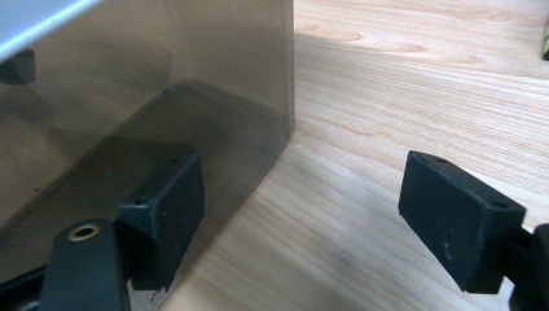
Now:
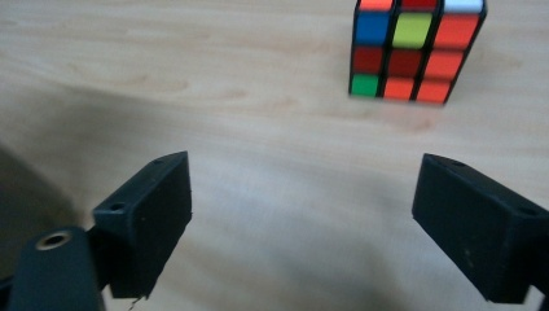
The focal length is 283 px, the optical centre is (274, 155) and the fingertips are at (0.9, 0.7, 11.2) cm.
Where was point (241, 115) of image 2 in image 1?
[425, 67]
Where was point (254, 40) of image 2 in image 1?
[422, 5]
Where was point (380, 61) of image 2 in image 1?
out of view
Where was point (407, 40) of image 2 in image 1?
out of view
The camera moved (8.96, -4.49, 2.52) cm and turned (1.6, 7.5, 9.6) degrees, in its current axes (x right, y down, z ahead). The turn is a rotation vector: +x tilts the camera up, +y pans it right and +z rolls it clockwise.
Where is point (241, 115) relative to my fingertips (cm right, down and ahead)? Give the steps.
In image 1: (425, 67)
Lens distortion: small
With the camera's turn undone = (425, 67) rotated by (-1.6, -7.5, -9.6) degrees = (365, 61)
Shift in x = 365 − 241 = 124 px
Pixels from centre = 365 − 274 = 91 px
Depth = (focal length × move right − pixels from centre × move ahead) / shift = (283 × 8.96 − 91 × 2.52) / 124 = (2535.68 − 229.32) / 124 = 2306.36 / 124 = 18.6 cm
Right of the camera = (x − centre x) × depth / focal length = (241 − 274) × 18.6 / 283 = -2.2 cm
Down from the camera = (y − centre y) × depth / focal length = (115 − 155) × 18.6 / 283 = -2.6 cm
Offset = (right, down, depth) − fingertips = (-2.2, -2.6, 18.6) − (0.9, 0.7, 11.2) = (-3.1, -3.3, 7.4) cm
Between the fingers? no
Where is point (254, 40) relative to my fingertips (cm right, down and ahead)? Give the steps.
In image 1: (422, 5)
Lens distortion: small
With the camera's turn undone = (422, 5) rotated by (-1.6, -7.5, -9.6) degrees = (352, 4)
Shift in x = 352 − 254 = 98 px
Pixels from centre = 352 − 274 = 78 px
Depth = (focal length × move right − pixels from centre × move ahead) / shift = (283 × 8.96 − 78 × 2.52) / 98 = (2535.68 − 196.56) / 98 = 2339.12 / 98 = 23.9 cm
Right of the camera = (x − centre x) × depth / focal length = (254 − 274) × 23.9 / 283 = -1.7 cm
Down from the camera = (y − centre y) × depth / focal length = (40 − 155) × 23.9 / 283 = -9.7 cm
Offset = (right, down, depth) − fingertips = (-1.7, -9.7, 23.9) − (0.9, 0.7, 11.2) = (-2.6, -10.4, 12.7) cm
Between the fingers? no
